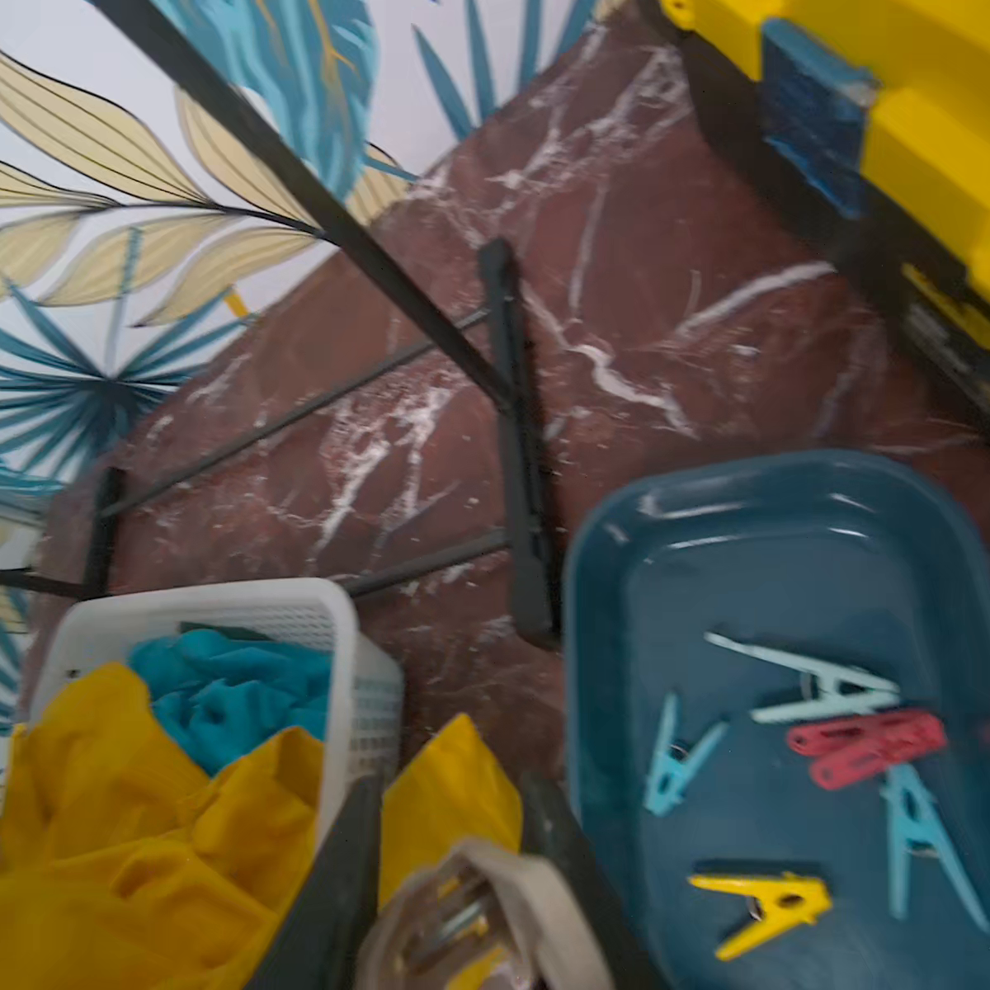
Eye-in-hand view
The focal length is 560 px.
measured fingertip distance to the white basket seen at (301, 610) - 0.281 meters
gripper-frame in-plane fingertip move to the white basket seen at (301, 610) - 0.098 meters to the left / 0.138 meters down
